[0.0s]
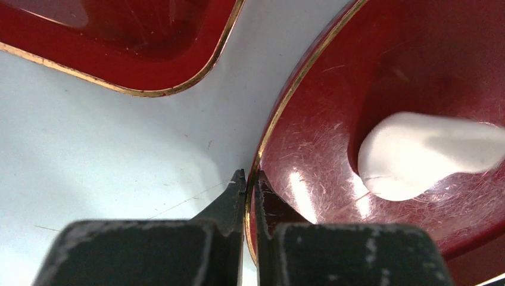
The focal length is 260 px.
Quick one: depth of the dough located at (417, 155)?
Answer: around 15.0 cm
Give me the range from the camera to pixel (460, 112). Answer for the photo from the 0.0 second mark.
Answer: around 15.4 cm
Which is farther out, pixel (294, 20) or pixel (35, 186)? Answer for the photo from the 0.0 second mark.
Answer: pixel (35, 186)
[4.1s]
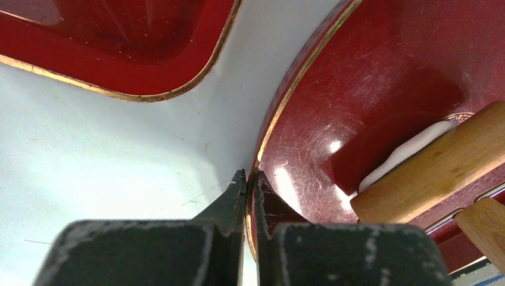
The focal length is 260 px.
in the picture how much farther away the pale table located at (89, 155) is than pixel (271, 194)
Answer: around 2.2 cm
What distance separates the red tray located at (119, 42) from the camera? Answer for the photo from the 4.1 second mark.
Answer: around 10.1 cm
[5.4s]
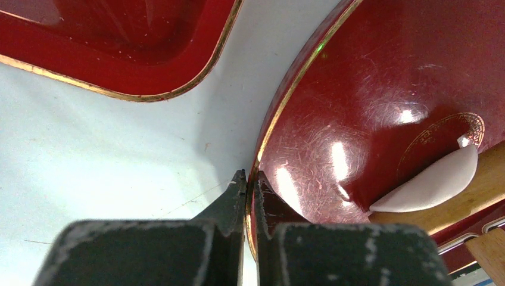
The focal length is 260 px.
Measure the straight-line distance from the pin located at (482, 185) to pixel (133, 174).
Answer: around 21.1 cm
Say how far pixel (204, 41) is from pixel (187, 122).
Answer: around 4.4 cm
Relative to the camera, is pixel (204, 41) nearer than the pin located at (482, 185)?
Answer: yes
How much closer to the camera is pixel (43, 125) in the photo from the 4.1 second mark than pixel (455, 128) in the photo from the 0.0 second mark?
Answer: 3.1 cm
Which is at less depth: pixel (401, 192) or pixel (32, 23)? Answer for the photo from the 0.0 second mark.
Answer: pixel (32, 23)
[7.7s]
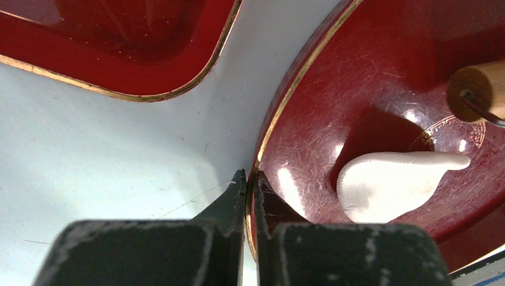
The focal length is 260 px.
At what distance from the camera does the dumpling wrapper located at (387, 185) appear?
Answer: around 16.9 cm
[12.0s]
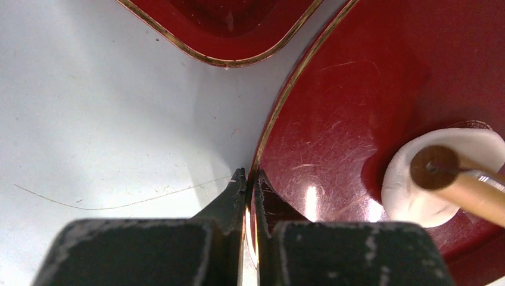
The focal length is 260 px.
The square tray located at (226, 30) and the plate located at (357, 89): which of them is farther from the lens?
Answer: the plate
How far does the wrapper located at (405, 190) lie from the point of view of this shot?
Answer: around 16.6 cm
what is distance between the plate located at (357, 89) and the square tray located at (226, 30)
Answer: around 7.6 cm
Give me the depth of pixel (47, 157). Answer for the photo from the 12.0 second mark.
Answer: around 12.8 cm
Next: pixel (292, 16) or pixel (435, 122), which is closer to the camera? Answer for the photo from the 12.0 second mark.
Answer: pixel (292, 16)
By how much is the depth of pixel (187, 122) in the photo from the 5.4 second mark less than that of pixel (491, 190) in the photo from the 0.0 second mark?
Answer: 7.3 cm
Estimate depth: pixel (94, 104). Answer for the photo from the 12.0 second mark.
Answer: around 11.9 cm
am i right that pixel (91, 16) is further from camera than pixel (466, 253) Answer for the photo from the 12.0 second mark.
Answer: no
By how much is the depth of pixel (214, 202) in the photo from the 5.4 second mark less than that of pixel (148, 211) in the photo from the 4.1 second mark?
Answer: 5.9 cm
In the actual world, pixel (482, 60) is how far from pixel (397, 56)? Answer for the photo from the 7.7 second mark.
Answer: around 5.5 cm
